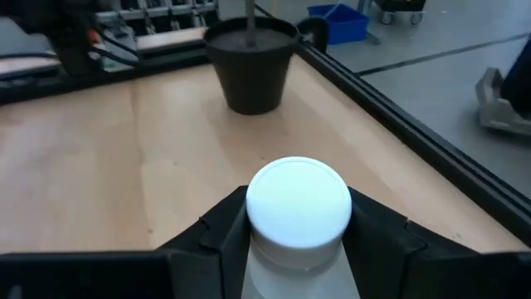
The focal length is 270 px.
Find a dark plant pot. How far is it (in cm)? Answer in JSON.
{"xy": [253, 65], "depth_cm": 30.5}
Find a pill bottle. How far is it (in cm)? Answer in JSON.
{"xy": [299, 206], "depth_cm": 8.6}
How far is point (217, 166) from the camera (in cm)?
30.3
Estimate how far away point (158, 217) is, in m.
0.256
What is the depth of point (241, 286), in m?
0.084
